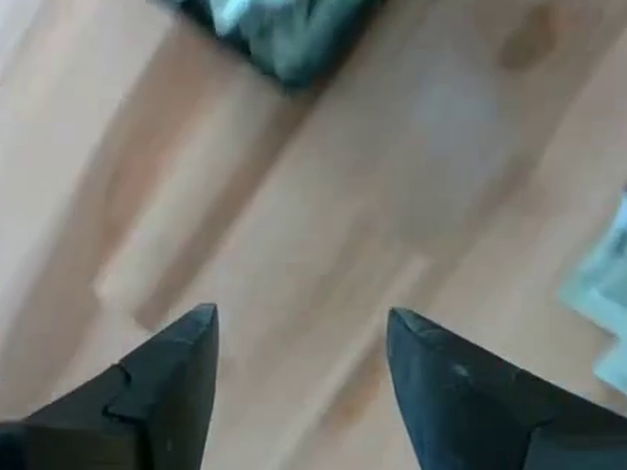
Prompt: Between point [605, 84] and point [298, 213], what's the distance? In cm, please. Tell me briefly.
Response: The distance from point [605, 84] to point [298, 213] is 15.0 cm.

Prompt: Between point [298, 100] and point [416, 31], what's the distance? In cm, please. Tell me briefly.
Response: The distance from point [298, 100] to point [416, 31] is 6.4 cm.

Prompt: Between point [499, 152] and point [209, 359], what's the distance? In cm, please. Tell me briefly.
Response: The distance from point [499, 152] to point [209, 359] is 18.4 cm.

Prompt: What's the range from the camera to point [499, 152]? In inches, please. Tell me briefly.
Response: Point [499, 152] sits 9.1 in from the camera.

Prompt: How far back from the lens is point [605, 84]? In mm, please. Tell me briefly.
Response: From where the picture was taken, point [605, 84] is about 229 mm away.

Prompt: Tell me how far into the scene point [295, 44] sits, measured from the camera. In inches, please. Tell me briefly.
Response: The camera sees point [295, 44] at a depth of 7.8 in.

